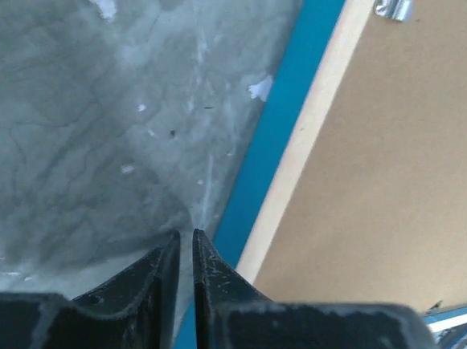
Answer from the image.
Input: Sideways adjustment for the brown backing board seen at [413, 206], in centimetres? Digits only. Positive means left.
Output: -15.1
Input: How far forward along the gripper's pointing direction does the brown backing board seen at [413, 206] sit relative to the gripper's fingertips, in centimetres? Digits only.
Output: 6.2
